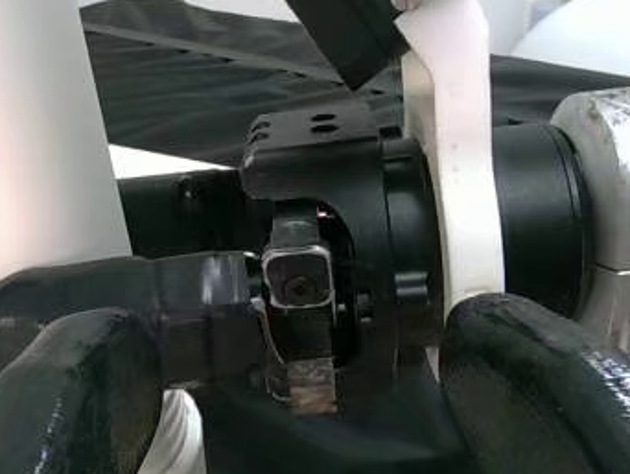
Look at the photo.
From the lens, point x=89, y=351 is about 7.8 cm away.
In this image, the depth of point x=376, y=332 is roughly 13.9 cm.
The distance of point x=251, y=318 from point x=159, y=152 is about 38.2 cm.
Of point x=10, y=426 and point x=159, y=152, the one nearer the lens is point x=10, y=426.
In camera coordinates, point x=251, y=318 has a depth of 13.1 cm.
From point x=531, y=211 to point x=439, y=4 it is 4.2 cm.
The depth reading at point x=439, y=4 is 13.3 cm.
